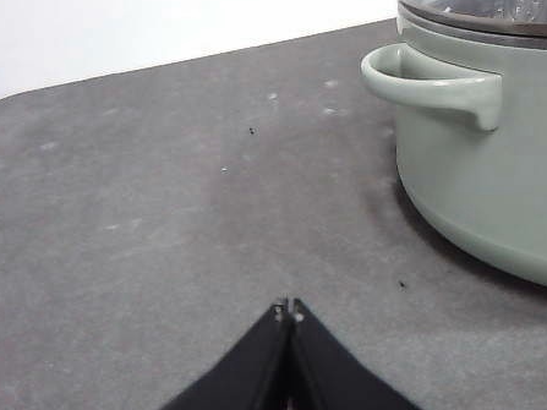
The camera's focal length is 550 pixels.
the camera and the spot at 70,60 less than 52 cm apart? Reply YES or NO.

NO

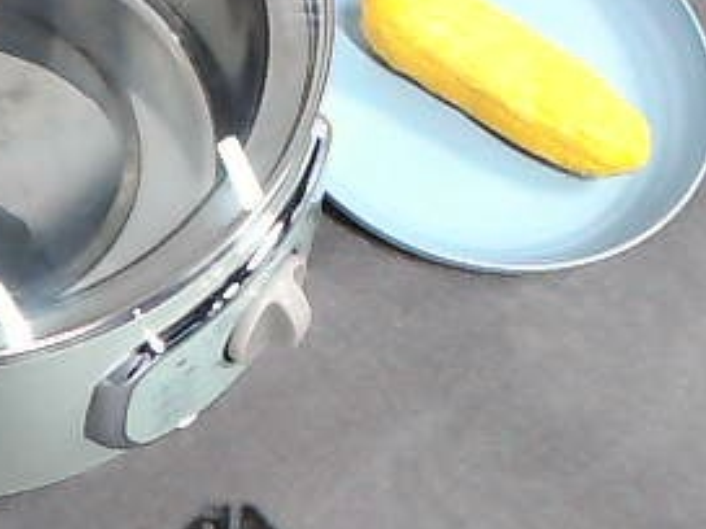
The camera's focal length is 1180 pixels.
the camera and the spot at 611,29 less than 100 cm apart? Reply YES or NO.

YES

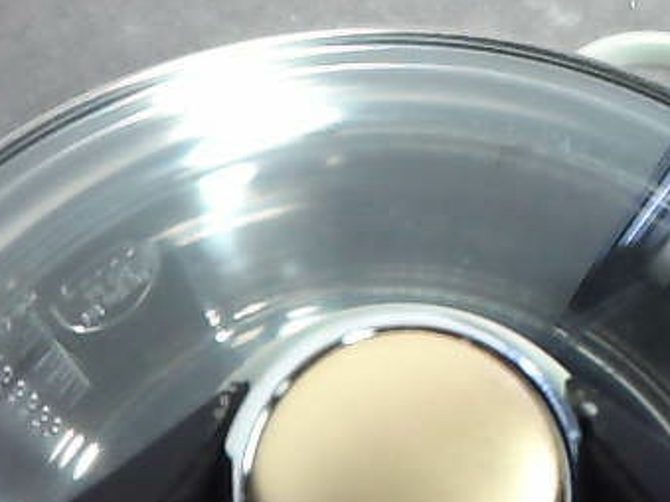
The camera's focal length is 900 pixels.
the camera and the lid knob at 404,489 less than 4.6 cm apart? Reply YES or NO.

NO

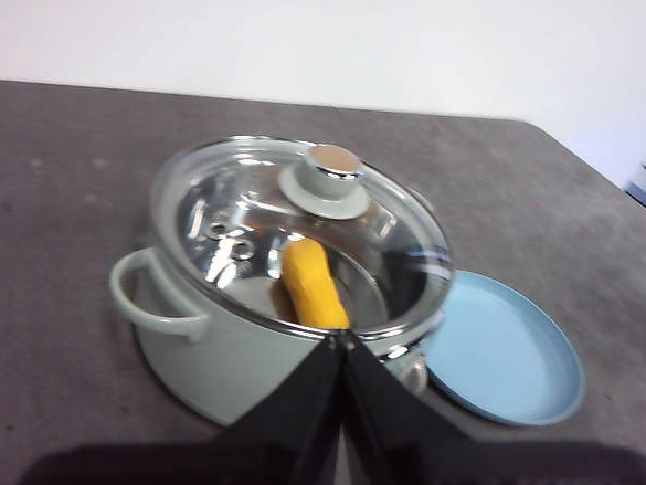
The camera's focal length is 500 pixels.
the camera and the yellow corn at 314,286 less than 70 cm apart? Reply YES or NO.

YES

